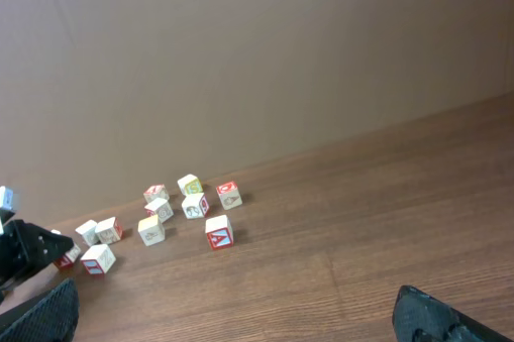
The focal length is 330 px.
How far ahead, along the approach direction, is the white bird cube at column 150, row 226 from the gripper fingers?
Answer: approx. 13.1 inches
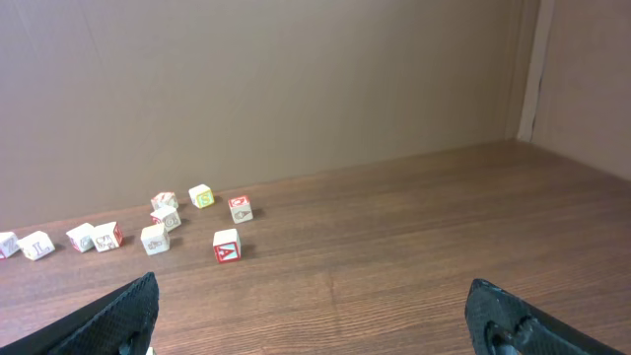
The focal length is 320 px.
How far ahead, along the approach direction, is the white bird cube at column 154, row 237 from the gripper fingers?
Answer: approx. 11.8 inches
